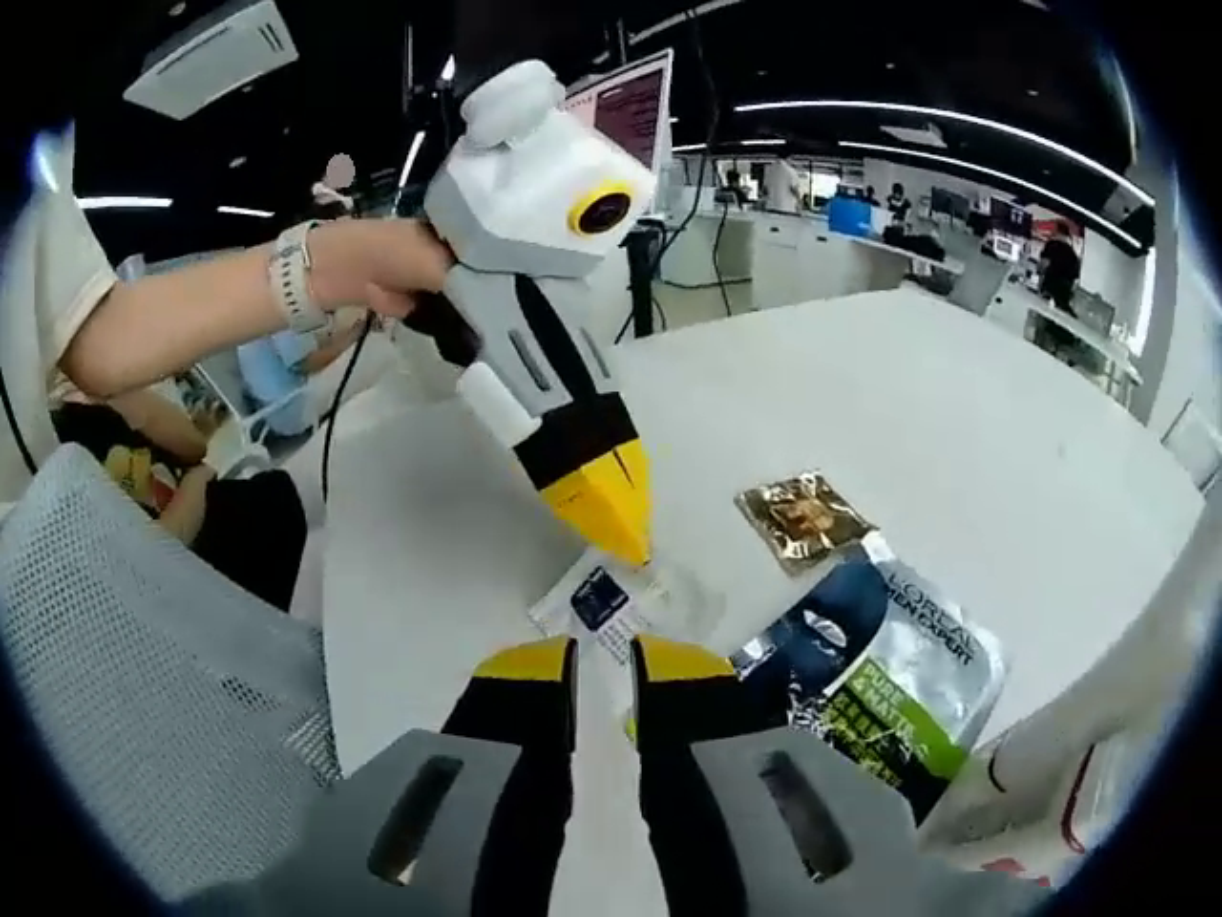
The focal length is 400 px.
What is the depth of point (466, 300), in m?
0.13
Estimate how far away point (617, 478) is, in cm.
15.0
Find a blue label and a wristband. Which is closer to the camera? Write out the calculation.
Blue label: pixel (596, 600), depth: about 16.9 cm
Wristband: pixel (294, 279), depth: about 14.3 cm
Comparison: 14.3 < 16.9
Closer to the camera: wristband
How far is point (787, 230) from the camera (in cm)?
215.6
